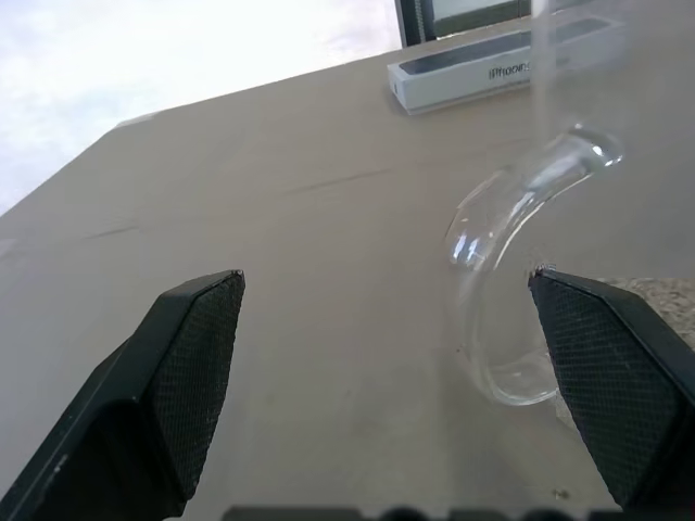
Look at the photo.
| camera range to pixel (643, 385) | 2.6 inches |
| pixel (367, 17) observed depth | 30.1 inches |
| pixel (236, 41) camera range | 30.5 inches |
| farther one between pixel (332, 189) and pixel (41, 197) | Pixel (41, 197) |
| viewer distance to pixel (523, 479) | 4.5 inches |
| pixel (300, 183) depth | 12.7 inches |
